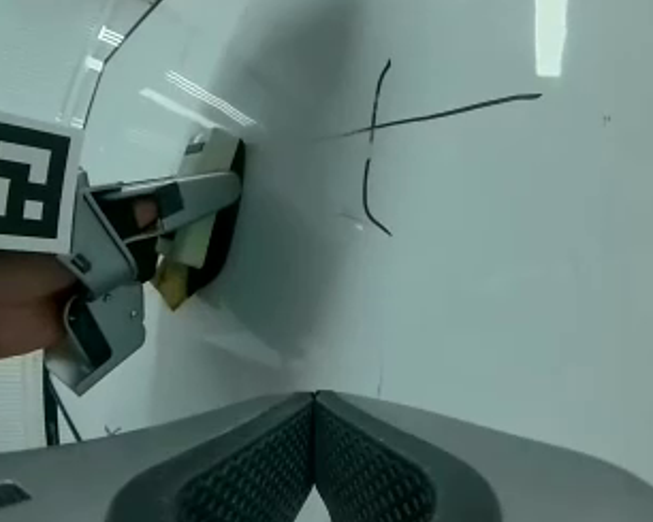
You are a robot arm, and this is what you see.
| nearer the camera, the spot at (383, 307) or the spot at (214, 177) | The spot at (383, 307). |
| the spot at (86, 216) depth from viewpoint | 15.1 centimetres. |
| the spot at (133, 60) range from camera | 53.6 centimetres. |
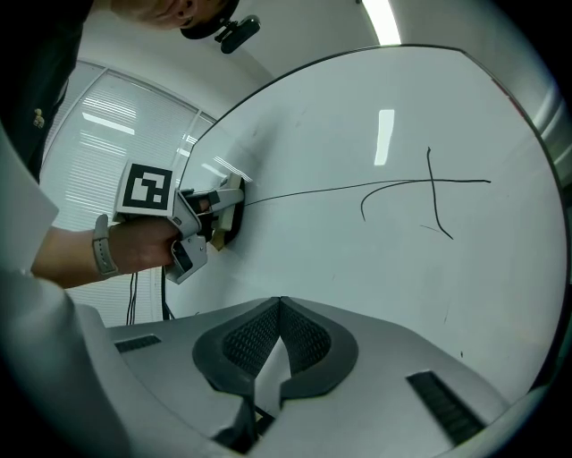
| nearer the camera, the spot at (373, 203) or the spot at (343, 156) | The spot at (373, 203). |
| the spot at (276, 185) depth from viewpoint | 21.3 centimetres. |
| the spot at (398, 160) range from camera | 12.3 centimetres. |
